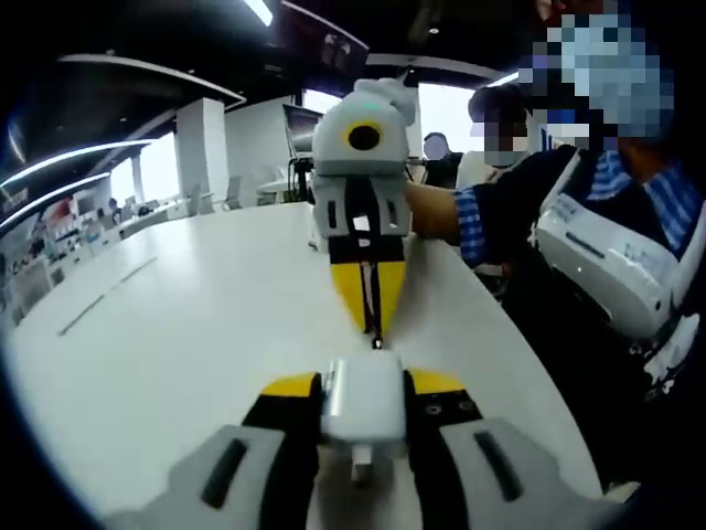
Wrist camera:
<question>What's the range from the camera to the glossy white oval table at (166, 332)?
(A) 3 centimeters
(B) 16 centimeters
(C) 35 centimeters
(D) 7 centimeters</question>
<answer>(B)</answer>
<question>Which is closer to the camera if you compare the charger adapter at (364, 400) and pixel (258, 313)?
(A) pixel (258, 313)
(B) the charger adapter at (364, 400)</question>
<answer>(B)</answer>
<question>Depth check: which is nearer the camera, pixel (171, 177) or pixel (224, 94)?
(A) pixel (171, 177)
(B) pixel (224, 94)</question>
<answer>(B)</answer>
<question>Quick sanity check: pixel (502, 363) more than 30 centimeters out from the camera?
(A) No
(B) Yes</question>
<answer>(A)</answer>
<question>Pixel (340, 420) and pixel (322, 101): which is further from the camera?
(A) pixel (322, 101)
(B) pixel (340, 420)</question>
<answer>(A)</answer>
